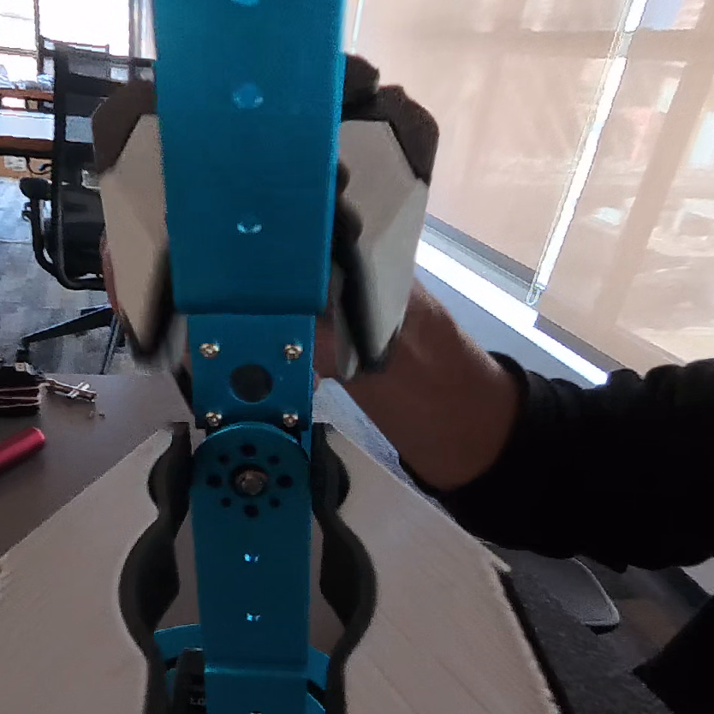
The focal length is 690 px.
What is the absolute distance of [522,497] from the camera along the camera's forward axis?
0.398 meters

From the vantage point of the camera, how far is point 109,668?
0.070 metres

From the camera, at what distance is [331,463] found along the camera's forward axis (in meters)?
0.119

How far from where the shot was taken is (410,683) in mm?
73

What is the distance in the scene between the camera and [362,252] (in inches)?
6.14

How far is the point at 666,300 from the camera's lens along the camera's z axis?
2148 millimetres
